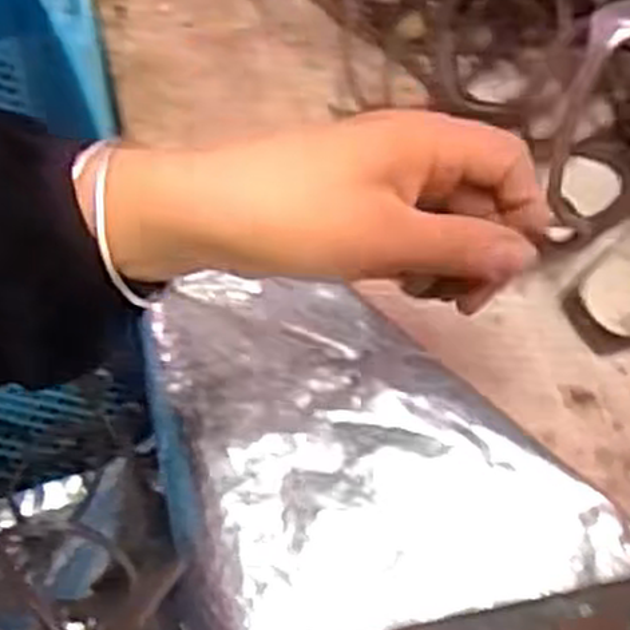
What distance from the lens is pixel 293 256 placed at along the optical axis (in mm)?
366

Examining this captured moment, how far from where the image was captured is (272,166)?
362mm

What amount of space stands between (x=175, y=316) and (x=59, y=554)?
0.20 metres

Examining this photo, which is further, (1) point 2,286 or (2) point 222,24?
(2) point 222,24

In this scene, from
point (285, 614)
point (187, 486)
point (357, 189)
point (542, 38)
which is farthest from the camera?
point (542, 38)

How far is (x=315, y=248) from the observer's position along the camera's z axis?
363mm

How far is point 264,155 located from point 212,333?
0.14m

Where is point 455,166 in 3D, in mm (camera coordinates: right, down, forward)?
(50, -52, 377)

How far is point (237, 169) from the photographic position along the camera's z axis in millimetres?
363

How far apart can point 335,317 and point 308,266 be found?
0.372ft

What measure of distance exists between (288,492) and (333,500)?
0.02 m

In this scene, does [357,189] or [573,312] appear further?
[573,312]

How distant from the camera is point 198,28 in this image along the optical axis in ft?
1.98

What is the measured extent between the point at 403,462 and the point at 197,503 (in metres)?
0.09

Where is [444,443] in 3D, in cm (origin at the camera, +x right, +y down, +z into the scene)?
(5.7, 5.7, 45.5)

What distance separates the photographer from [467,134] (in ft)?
1.25

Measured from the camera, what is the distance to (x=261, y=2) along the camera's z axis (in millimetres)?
617

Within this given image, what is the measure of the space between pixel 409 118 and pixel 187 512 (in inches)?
7.74

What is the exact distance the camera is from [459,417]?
46.0 cm

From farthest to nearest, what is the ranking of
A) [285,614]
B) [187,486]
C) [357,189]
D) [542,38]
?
[542,38]
[187,486]
[285,614]
[357,189]

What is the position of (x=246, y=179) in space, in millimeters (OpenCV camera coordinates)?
(-23, -45, 361)

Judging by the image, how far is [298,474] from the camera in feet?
1.47

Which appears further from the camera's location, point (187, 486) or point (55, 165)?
point (187, 486)
